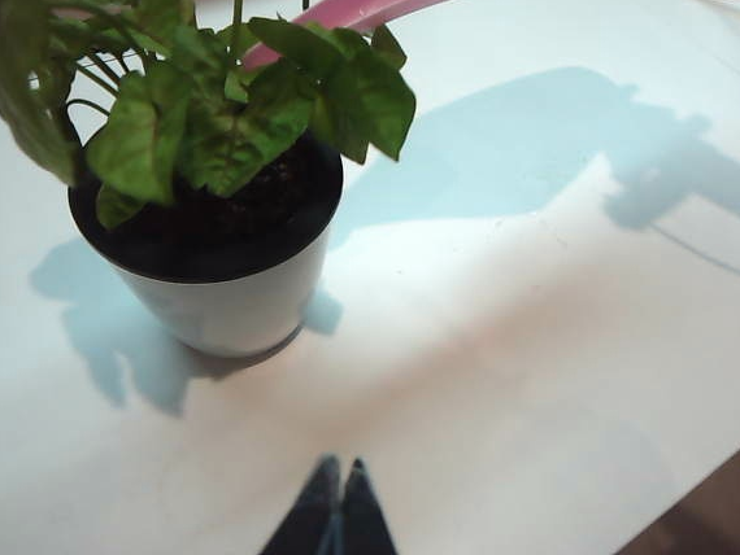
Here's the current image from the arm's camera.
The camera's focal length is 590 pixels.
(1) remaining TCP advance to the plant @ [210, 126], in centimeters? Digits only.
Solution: 14.5
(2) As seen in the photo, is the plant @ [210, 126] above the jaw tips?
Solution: yes
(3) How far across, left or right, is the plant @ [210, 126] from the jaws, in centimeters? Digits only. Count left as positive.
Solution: 6.2
